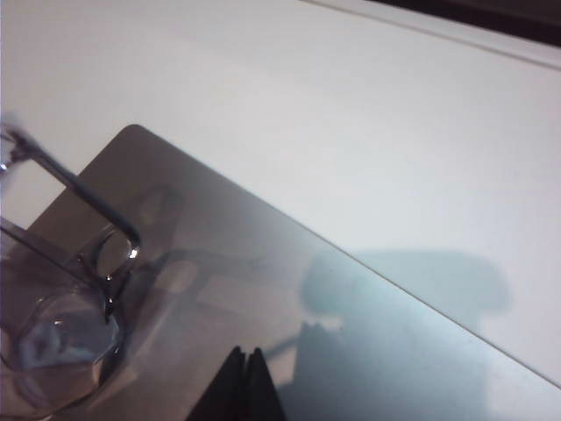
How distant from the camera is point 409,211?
20.5cm

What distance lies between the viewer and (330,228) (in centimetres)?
21.2

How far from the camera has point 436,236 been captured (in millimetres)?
196

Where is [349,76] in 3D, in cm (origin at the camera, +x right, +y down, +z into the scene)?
(4.1, -8.5, 25.7)

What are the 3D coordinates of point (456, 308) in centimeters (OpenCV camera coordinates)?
(7.6, 4.4, 17.9)

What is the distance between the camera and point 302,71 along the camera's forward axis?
270mm

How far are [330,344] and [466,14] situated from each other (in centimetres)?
22.4

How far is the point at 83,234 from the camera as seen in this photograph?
0.745ft

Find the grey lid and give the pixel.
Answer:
[351,332]

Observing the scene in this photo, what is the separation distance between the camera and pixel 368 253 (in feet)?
0.657

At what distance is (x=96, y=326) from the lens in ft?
0.651

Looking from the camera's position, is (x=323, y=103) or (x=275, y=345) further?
(x=323, y=103)

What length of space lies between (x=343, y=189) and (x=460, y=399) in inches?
4.50

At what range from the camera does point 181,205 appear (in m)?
0.219

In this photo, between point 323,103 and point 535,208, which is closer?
point 535,208

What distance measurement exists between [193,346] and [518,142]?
0.626 ft

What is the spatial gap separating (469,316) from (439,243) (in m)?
0.036

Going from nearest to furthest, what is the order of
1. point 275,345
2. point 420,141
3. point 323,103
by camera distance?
point 275,345 → point 420,141 → point 323,103
